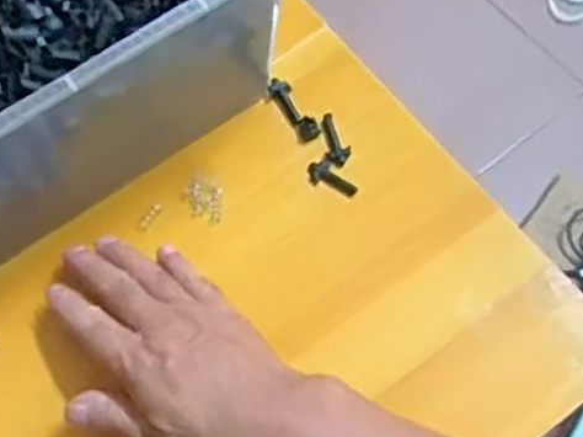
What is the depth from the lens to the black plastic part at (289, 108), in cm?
55.7
